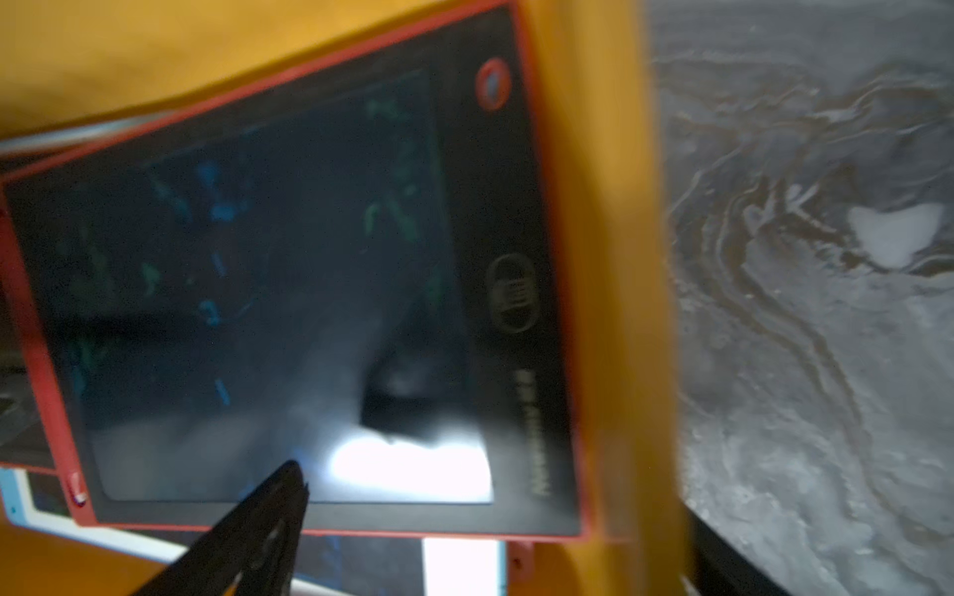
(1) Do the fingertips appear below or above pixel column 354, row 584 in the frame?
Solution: The fingertips appear above pixel column 354, row 584 in the frame.
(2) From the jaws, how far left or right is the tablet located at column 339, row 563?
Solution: Around 50 millimetres to the left.
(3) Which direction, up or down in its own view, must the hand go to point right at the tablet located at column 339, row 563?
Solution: Direction: down.
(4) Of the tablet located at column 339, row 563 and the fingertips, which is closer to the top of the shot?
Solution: The fingertips are nearer the top of the shot than the tablet located at column 339, row 563.
